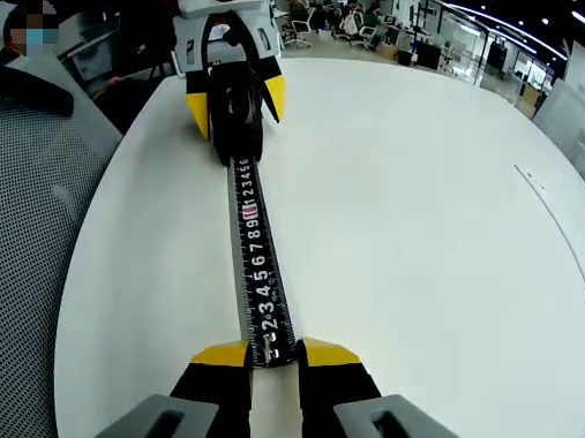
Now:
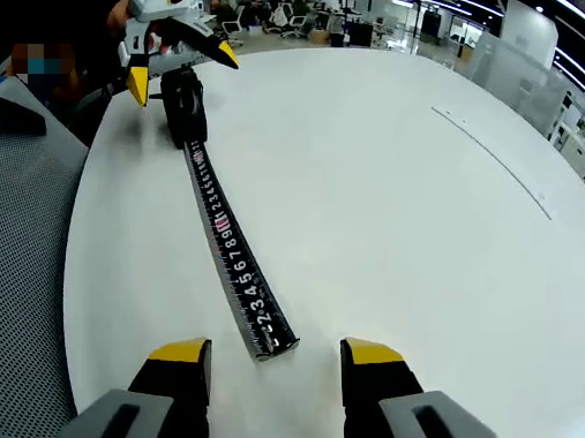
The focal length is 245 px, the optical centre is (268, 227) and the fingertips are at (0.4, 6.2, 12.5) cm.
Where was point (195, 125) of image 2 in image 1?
[248, 138]
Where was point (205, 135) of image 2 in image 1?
[260, 150]
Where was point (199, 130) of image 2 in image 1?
[252, 146]
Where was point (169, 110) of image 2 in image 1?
[215, 113]
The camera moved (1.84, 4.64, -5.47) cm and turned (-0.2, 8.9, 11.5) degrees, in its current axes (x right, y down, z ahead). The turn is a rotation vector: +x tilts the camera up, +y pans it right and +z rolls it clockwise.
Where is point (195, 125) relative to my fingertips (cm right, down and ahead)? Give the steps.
In image 1: (248, 138)
Lens distortion: too large to triangulate
Depth ≈ 24.9 cm
Right of the camera ≈ -8.2 cm
Down from the camera ≈ -11.5 cm
From the fingertips = (right, down, depth) - fingertips = (-8.2, -11.5, 24.9) - (0.4, 6.2, 12.5) = (-8.6, -17.7, 12.4) cm
Between the fingers? no
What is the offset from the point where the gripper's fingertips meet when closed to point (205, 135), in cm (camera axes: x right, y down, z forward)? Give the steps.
In image 1: (260, 150)
Lens distortion: too large to triangulate
Depth ≈ 26.4 cm
Right of the camera ≈ -7.3 cm
Down from the camera ≈ -10.7 cm
From the fingertips = (right, down, depth) - fingertips = (-7.3, -10.7, 26.4) - (0.4, 6.2, 12.5) = (-7.7, -16.9, 13.9) cm
Between the fingers? no
